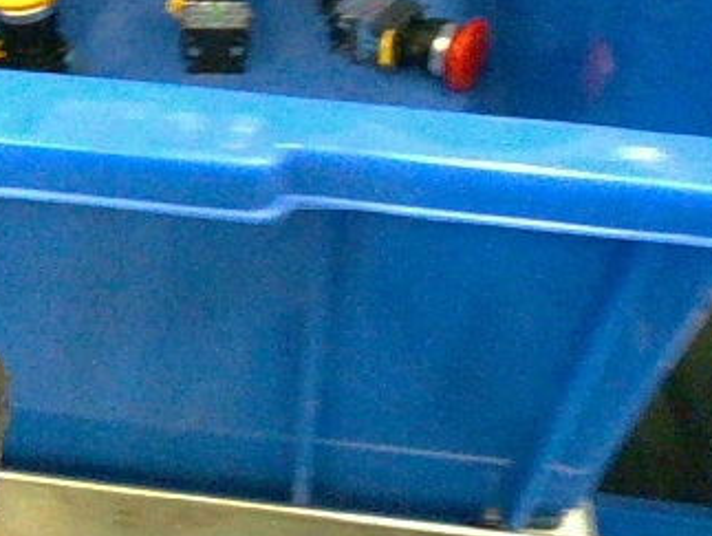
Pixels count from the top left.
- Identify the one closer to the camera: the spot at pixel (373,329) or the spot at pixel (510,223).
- The spot at pixel (510,223)
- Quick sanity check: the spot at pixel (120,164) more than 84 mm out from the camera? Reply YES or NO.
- YES
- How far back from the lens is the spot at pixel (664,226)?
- About 165 mm
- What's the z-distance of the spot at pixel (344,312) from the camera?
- About 208 mm
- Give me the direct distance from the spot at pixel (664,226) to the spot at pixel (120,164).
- About 99 mm
